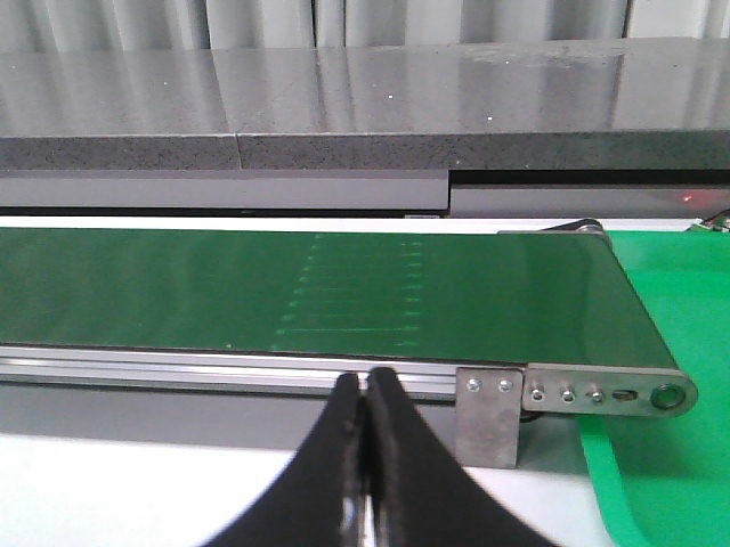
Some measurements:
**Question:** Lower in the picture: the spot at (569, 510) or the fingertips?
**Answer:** the spot at (569, 510)

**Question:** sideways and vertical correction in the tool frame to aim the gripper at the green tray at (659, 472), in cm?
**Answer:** right: 16, down: 14

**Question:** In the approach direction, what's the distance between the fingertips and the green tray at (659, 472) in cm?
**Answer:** 15

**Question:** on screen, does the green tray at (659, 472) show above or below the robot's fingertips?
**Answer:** below

